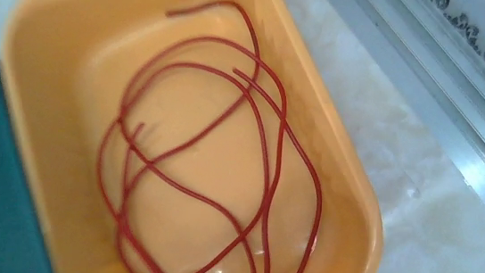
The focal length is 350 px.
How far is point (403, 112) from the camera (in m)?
0.232
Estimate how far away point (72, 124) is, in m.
0.243
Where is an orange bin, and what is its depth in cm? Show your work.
Pixel: (344, 184)
Endpoints: (37, 204), (331, 101)
Apparent size = √((331 − 37)² + (204 − 101)²) = 312 px
Actual size ≈ 16.1 cm
Depth = focal length × actual size ÷ apparent size = 350 × 16.1 ÷ 312 = 18.1 cm
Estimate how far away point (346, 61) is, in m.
0.245
